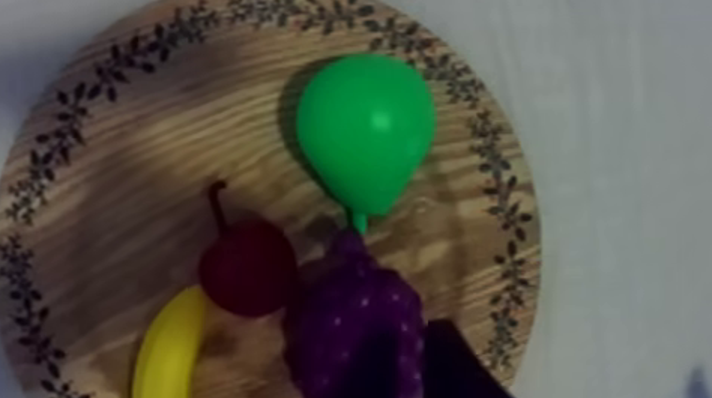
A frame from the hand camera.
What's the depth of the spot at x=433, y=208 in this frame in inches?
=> 13.6 inches
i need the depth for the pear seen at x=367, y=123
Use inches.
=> 11.0 inches
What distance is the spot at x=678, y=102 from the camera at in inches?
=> 15.6 inches
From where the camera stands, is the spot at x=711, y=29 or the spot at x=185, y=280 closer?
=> the spot at x=185, y=280
